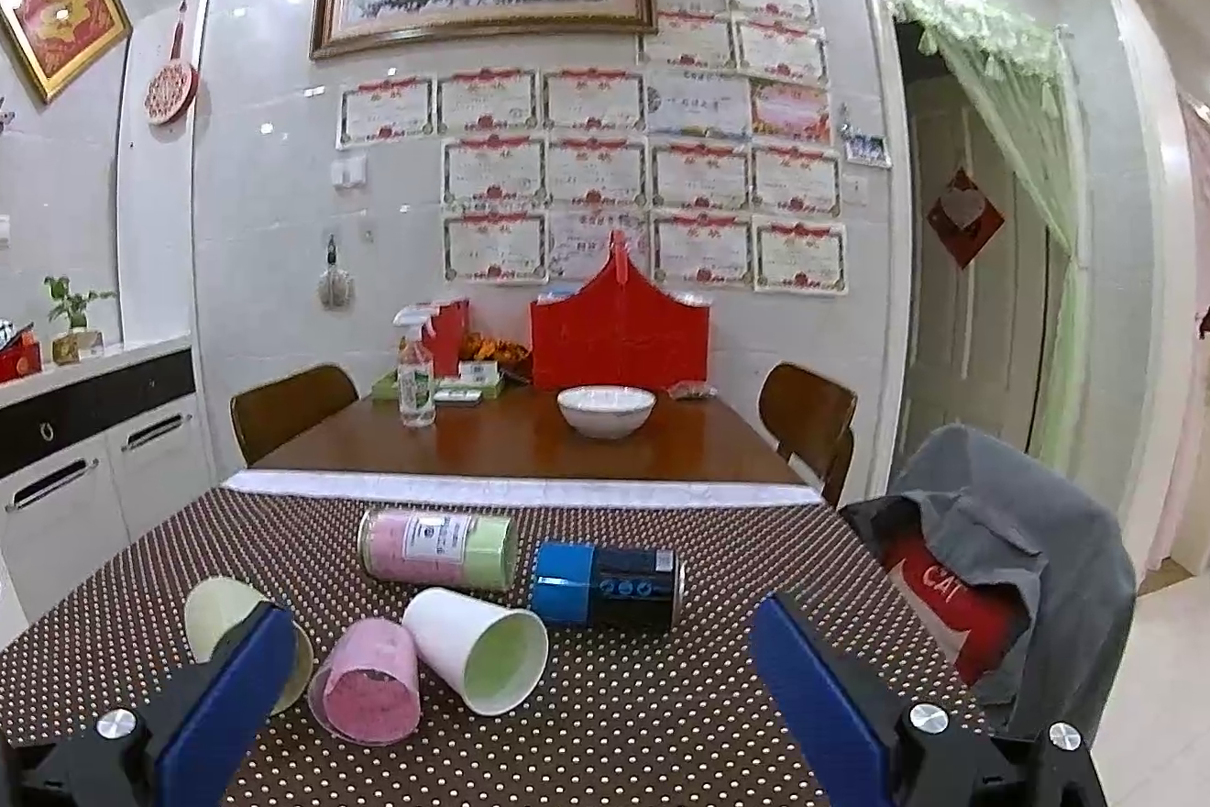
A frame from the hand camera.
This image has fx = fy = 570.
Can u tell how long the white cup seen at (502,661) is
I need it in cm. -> 9.2 cm.
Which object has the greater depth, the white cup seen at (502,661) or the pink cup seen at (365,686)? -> The white cup.
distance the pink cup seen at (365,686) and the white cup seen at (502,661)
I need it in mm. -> 101 mm.
